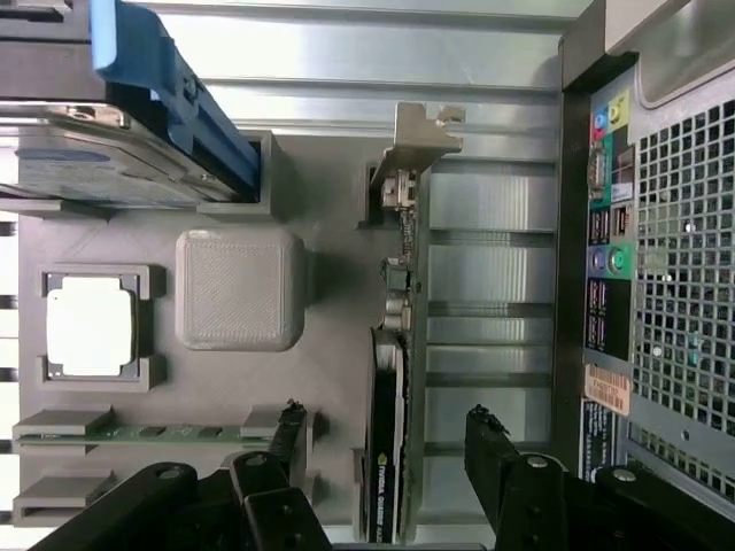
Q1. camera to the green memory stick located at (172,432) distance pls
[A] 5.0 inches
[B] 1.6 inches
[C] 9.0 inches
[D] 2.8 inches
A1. [C]

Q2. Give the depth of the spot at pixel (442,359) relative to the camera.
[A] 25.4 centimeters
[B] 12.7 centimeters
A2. [A]

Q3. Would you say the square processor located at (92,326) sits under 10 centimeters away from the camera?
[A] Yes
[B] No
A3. [B]

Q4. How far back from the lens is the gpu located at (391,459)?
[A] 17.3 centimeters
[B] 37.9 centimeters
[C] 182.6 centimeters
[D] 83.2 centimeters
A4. [A]

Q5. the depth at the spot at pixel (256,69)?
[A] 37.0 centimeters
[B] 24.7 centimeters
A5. [B]

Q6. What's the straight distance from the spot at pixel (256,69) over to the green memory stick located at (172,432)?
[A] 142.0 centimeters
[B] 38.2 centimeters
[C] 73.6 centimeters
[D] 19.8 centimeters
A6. [D]

